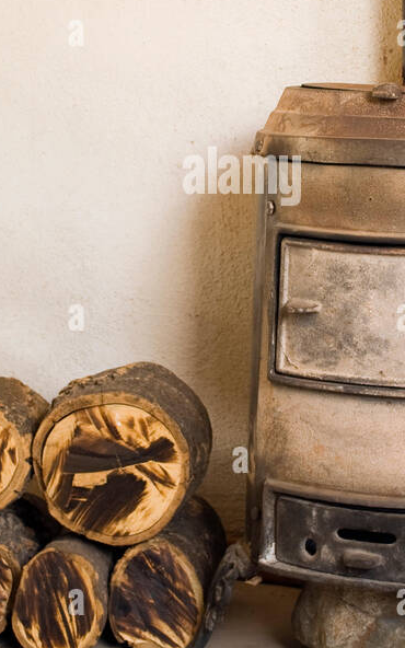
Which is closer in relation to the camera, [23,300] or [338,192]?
[338,192]

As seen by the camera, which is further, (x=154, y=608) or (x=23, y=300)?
(x=23, y=300)

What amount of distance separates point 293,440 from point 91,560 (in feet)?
1.53

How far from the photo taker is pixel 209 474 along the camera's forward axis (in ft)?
11.0

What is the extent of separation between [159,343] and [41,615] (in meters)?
0.70

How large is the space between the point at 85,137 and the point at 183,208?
27 centimetres

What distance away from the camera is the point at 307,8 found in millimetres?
3080

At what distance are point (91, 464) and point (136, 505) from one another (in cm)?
11

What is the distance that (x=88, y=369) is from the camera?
11.2 feet

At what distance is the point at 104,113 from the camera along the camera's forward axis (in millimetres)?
3299

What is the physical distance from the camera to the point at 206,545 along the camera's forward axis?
2.95 m

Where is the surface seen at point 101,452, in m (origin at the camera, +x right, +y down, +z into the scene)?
(-0.18, 0.23, 2.84)

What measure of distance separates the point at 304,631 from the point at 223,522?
22.2 inches

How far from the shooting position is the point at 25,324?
3459 millimetres

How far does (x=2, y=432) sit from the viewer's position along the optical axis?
2.86 meters

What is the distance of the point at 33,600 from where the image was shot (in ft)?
9.44

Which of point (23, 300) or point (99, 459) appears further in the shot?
point (23, 300)

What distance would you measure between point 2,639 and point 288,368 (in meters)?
0.82

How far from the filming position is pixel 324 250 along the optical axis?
8.42ft

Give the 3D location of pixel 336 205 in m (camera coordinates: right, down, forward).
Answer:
(0.22, -0.20, 2.56)

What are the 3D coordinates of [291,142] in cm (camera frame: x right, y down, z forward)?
(15, -30, 260)
